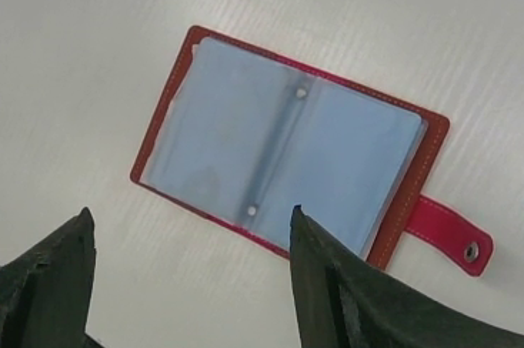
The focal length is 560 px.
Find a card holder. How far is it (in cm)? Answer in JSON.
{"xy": [259, 134], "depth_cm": 31.5}
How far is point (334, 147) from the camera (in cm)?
30.1
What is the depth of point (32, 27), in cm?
38.4
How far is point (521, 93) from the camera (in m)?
0.278
